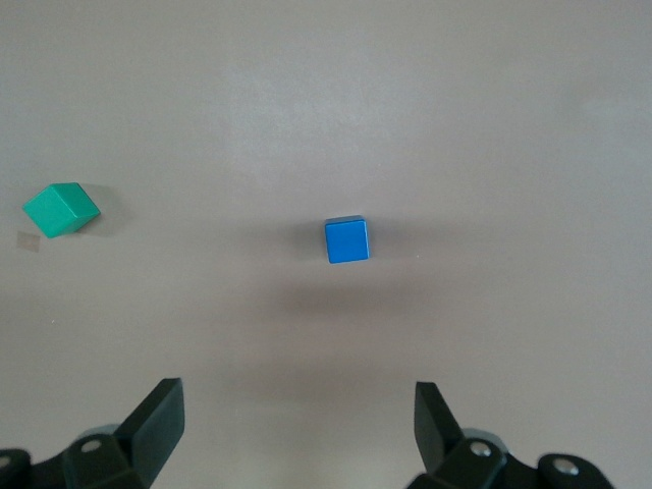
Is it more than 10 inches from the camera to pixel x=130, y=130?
Yes
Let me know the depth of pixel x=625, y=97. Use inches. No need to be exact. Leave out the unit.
19
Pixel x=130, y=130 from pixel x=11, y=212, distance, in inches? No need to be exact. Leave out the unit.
8
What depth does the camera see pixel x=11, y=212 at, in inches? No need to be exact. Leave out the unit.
20
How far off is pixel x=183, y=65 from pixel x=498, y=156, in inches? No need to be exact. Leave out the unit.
16
